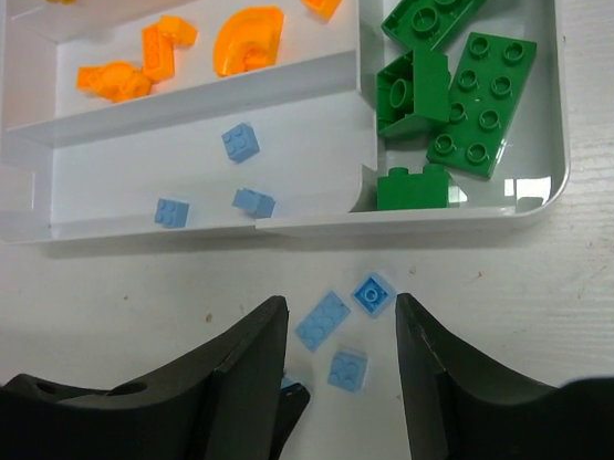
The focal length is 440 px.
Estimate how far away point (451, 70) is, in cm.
21.7
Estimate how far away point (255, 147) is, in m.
0.250
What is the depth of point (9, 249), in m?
0.337
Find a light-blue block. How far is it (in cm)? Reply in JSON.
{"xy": [330, 311], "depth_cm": 23.4}
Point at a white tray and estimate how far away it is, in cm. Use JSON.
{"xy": [90, 164], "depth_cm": 30.7}
